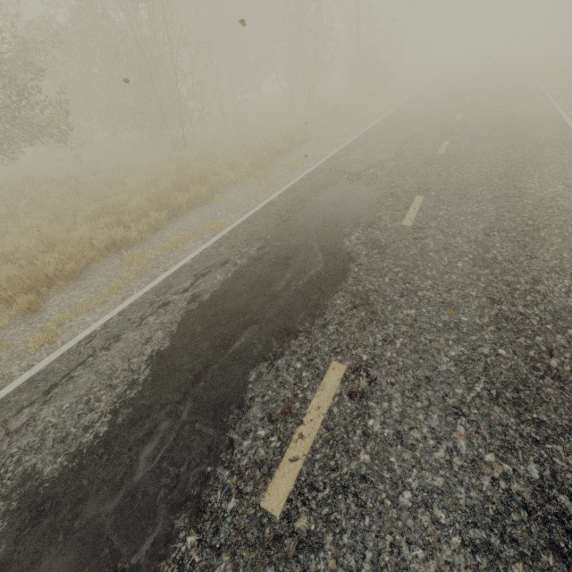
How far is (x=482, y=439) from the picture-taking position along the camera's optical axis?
2432 mm

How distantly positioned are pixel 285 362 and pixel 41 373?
3.22 m

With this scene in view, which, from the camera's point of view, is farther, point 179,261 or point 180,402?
point 179,261

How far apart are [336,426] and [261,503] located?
0.87 meters

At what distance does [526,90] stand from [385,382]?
21839mm

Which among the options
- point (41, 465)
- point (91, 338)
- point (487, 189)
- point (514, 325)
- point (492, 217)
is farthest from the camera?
point (487, 189)

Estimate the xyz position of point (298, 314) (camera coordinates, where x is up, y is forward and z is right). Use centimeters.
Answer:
(-38, 388, 18)

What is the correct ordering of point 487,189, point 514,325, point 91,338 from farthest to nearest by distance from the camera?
point 487,189 > point 91,338 > point 514,325

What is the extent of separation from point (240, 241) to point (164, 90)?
1282 cm

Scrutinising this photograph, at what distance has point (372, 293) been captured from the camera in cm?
402

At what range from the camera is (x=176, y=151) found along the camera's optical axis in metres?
12.6

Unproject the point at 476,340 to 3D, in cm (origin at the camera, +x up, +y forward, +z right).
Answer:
(-61, 323, 215)

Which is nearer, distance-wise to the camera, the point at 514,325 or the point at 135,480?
the point at 135,480

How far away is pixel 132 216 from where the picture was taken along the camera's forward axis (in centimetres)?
773

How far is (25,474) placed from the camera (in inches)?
105

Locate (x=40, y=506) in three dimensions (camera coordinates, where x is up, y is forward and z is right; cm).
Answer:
(-187, 243, -208)

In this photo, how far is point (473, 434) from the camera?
97.0 inches

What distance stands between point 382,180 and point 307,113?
1515cm

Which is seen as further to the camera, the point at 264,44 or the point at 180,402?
the point at 264,44

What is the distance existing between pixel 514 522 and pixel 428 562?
690 mm

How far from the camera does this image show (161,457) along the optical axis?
2613 millimetres

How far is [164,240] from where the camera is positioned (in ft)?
22.3

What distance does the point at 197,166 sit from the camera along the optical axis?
11.5 meters
